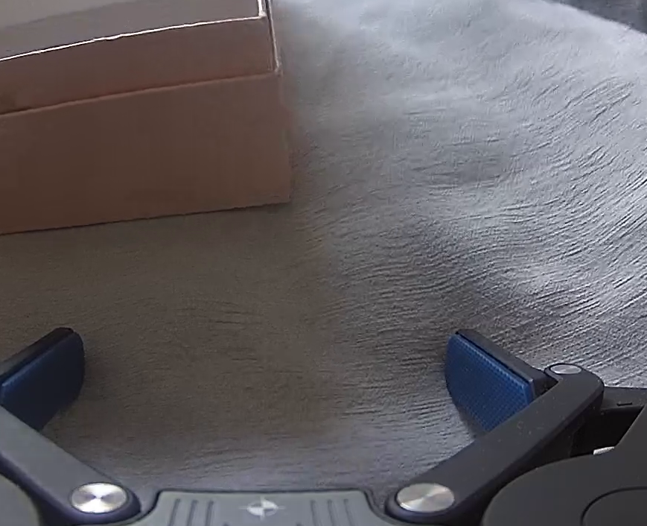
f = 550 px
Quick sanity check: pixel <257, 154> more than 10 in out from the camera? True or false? false
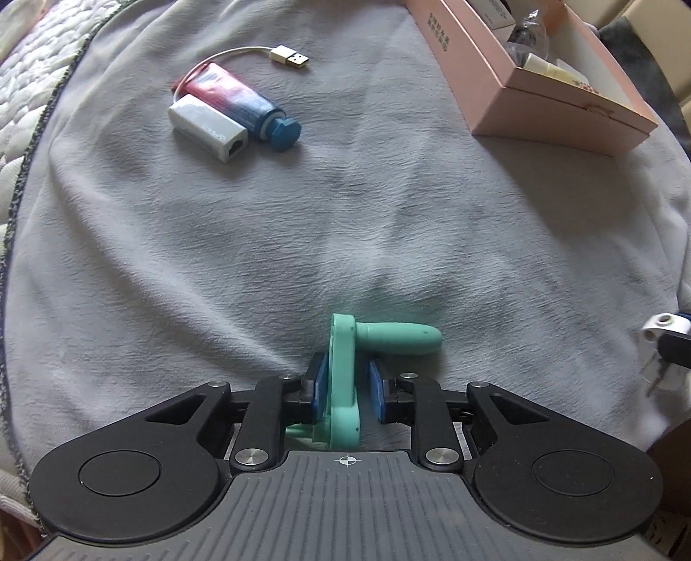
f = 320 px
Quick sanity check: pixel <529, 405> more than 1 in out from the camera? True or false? true
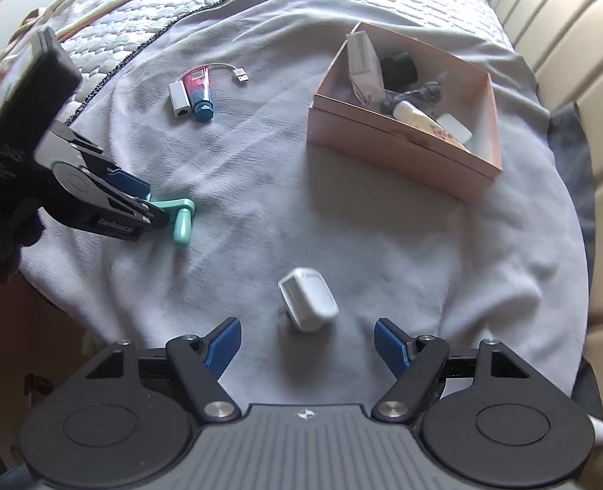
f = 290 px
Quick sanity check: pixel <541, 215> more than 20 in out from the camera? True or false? false
